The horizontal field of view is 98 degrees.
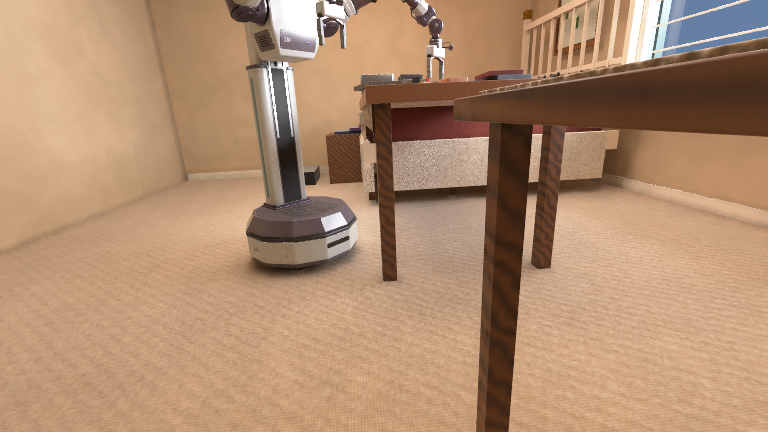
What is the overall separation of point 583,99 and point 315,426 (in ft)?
2.775

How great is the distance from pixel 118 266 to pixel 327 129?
283.0 cm

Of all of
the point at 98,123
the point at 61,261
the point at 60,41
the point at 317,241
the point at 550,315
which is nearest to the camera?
the point at 550,315

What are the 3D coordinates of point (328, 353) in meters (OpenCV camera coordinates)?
(-0.168, 0.415, 1.016)

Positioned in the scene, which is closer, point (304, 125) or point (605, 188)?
point (605, 188)

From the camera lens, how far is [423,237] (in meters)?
1.918

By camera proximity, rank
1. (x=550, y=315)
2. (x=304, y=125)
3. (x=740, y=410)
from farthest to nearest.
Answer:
(x=304, y=125) > (x=550, y=315) > (x=740, y=410)

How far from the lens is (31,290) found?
4.944 ft

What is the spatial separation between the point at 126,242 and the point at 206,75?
2.553 metres

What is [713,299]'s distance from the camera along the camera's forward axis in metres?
1.196

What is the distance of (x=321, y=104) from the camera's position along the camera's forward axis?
4046 mm

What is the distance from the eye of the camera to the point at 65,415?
84.1 centimetres

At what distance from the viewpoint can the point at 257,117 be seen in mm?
1583

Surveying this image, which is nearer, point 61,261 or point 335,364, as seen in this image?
point 335,364

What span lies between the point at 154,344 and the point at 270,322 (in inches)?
14.24

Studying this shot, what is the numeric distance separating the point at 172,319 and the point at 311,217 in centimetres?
65.0

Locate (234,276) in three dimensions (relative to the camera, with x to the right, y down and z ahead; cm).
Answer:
(-68.8, 27.8, 154.9)

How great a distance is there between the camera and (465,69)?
13.350 feet

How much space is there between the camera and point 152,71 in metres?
3.612

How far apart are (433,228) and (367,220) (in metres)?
0.470

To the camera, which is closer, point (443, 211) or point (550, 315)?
point (550, 315)

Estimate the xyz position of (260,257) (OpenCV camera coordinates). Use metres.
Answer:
(-0.571, 0.192, 1.556)

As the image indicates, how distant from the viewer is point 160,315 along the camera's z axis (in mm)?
1261
